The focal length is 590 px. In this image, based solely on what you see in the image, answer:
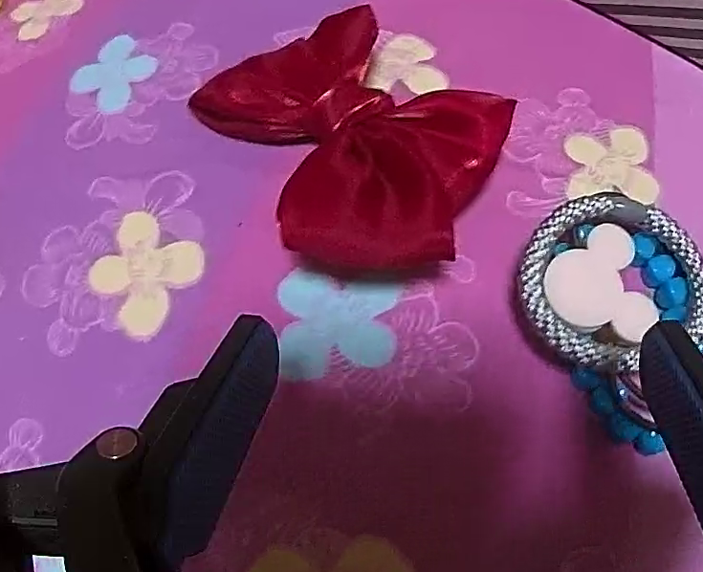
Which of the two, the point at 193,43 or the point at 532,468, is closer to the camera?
the point at 532,468

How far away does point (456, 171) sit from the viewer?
168mm

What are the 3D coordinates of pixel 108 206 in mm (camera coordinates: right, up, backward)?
(-83, 24, -186)

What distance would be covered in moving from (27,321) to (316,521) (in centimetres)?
10.7

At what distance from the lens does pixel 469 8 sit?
22.3cm

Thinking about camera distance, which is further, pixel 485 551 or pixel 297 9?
pixel 297 9

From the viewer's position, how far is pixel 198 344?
16.6cm

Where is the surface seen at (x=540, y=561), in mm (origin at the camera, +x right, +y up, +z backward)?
(45, -74, -136)

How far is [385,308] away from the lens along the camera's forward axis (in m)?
0.17

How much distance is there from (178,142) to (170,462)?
0.14m

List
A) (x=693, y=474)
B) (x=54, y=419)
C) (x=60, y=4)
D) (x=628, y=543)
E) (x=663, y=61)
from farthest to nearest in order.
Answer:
(x=60, y=4)
(x=663, y=61)
(x=54, y=419)
(x=628, y=543)
(x=693, y=474)

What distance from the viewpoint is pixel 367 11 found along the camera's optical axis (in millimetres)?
187

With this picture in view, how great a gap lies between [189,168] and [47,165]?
0.06 m

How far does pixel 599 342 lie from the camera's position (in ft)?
0.48

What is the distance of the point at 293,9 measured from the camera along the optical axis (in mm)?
224

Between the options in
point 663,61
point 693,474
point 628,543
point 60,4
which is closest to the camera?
point 693,474

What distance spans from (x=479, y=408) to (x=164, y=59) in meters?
0.17

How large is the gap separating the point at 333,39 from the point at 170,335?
4.33 inches

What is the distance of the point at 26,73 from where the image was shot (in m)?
0.21

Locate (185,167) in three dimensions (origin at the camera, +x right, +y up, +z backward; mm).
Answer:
(-57, 38, -192)

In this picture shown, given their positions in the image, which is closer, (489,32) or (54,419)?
(54,419)

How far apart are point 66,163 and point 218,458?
147mm

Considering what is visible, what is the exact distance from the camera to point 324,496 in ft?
0.48
